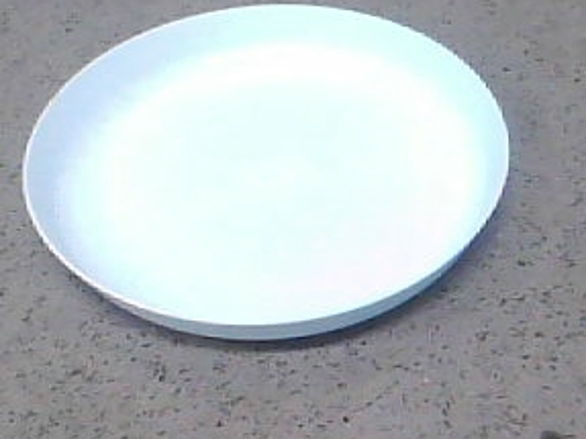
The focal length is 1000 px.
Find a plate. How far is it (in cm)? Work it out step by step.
Pixel: (262, 172)
Endpoints: (25, 172), (505, 172)
Apparent size = 505 - 25 = 480 px
Physical size ~ 17.9 cm
Distance = focal length * physical size / apparent size = 1000 * 17.9 / 480 = 37.3 cm
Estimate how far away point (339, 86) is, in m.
0.43
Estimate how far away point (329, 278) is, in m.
0.36
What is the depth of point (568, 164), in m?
0.40
